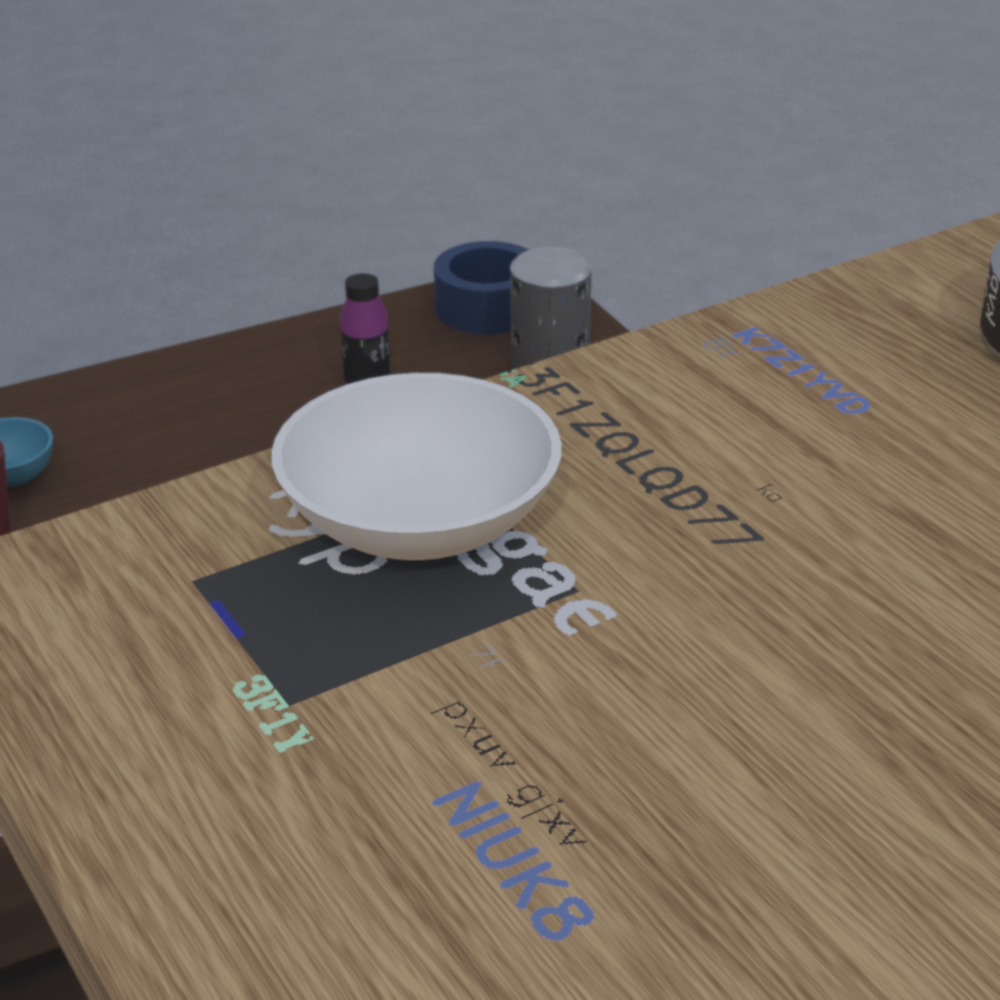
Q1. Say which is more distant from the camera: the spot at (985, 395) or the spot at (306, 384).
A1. spot at (306, 384)

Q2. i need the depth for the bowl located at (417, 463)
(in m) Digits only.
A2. 0.587

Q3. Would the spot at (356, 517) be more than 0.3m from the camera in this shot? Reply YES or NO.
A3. YES

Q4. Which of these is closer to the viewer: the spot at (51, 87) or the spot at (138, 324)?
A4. spot at (138, 324)

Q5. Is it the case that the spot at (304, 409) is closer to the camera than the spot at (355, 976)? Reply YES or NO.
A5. NO

